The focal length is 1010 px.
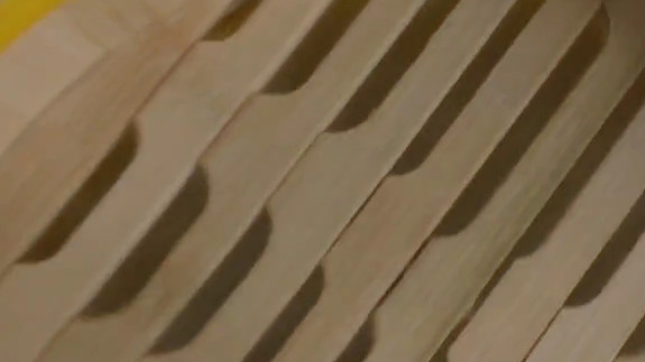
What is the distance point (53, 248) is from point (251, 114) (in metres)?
0.043

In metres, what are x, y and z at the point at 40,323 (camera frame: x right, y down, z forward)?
(-0.049, 0.026, 0.189)

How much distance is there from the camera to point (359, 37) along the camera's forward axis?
0.196 m

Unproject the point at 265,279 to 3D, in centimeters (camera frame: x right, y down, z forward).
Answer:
(-1.0, 1.8, 18.9)

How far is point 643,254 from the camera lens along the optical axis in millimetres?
188

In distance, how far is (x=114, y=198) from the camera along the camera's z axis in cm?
19.3

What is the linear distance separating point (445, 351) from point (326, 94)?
0.176 ft

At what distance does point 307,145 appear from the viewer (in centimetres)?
19.4

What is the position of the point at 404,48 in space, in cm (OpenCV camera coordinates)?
(1.6, -2.6, 19.9)

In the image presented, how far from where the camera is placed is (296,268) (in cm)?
19.0

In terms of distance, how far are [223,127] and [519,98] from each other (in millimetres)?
56

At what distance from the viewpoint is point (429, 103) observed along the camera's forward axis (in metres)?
0.194

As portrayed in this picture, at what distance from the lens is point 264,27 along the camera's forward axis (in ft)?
0.649

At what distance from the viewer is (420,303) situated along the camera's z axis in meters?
0.188

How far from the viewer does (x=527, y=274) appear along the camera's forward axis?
0.617ft

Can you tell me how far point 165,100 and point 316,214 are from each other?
0.035m

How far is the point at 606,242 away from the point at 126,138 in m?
0.092

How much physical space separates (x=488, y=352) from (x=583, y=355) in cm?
1.8
